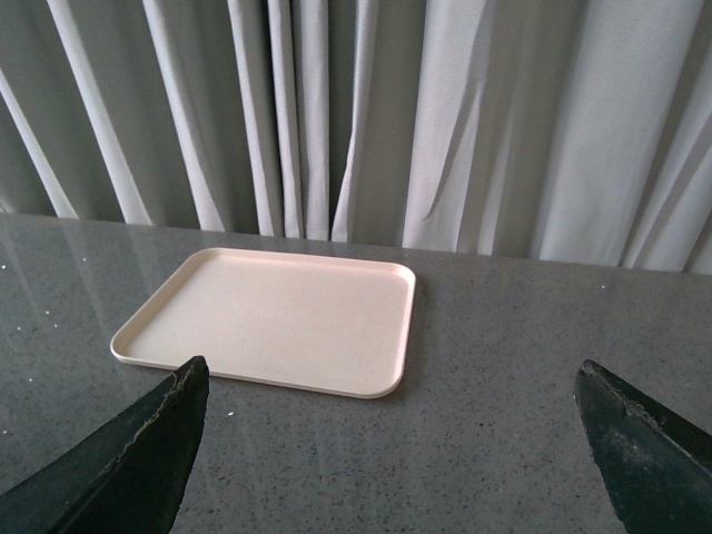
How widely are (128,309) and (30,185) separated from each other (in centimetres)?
40.4

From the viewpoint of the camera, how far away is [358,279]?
1.880 feet

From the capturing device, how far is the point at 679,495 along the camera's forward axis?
72 millimetres

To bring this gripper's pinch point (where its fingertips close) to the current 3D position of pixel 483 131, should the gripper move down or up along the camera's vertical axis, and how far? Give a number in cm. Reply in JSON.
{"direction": "up", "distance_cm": 18.5}

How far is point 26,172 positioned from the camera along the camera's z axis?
28.76 inches

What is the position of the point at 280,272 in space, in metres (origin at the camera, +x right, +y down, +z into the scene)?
(-0.100, 0.000, 0.591)

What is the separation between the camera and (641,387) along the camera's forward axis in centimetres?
41.4

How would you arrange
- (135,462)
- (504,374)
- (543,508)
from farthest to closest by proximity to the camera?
(504,374)
(543,508)
(135,462)

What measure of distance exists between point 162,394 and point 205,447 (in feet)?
1.054

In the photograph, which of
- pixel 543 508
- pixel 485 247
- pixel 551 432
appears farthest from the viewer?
pixel 485 247

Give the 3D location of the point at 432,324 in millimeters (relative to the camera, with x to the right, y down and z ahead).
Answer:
(85, 58, 498)

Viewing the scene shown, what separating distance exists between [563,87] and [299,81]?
30.9cm

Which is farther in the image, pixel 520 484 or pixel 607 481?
pixel 520 484

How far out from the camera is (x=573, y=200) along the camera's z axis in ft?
1.797

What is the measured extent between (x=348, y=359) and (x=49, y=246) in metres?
0.518

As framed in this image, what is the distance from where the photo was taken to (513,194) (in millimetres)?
578

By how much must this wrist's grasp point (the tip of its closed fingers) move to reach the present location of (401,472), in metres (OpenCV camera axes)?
(0.027, 0.134, 0.245)

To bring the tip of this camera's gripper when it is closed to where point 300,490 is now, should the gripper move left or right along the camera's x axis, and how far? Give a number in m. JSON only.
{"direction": "left", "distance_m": 0.050}

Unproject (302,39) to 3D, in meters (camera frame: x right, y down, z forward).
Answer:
(-0.062, -0.267, 0.504)

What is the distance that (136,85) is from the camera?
0.616 meters

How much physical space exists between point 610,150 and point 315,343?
395 mm

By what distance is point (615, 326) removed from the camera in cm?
49.1

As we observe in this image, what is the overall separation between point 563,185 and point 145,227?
0.622m

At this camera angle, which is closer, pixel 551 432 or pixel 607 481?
pixel 607 481

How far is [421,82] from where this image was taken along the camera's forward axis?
510 mm

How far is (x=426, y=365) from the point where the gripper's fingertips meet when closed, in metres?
0.356

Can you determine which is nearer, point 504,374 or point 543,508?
point 543,508
